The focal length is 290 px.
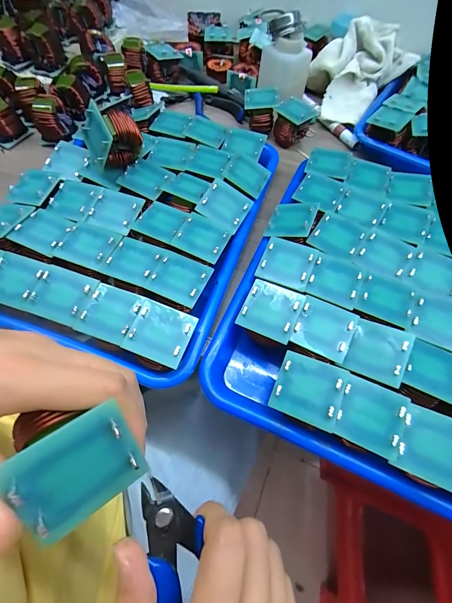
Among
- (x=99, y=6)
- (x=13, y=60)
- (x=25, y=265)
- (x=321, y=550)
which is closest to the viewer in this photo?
(x=25, y=265)

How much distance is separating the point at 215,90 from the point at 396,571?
127.7cm

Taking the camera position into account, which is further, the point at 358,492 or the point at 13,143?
the point at 358,492

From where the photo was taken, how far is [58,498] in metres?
0.113

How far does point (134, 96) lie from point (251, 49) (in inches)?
8.91

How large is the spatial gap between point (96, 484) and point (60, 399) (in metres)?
0.041

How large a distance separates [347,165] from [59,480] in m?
0.373

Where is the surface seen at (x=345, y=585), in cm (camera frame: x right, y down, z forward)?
(26.6, 63.3, 63.8)

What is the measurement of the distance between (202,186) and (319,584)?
104.0cm

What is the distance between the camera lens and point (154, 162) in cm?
33.2

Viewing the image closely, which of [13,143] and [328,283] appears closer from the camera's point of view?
[328,283]

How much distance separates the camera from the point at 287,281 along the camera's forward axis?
0.843 ft

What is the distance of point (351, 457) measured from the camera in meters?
0.210

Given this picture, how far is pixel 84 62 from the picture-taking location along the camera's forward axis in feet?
1.369

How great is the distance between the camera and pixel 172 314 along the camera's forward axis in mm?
232

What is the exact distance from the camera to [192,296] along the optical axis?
0.795 ft

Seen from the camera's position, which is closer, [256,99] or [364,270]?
[364,270]

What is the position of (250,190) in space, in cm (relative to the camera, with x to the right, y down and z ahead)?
(2.7, -12.2, 31.5)

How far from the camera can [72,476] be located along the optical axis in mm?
116

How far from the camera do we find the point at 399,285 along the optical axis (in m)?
0.261

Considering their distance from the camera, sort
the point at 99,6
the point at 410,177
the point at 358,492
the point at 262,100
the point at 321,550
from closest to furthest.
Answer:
the point at 410,177
the point at 262,100
the point at 99,6
the point at 358,492
the point at 321,550

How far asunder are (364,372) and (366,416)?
0.032 m

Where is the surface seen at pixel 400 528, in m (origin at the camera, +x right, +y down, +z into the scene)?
(0.540, 0.703, 0.885)
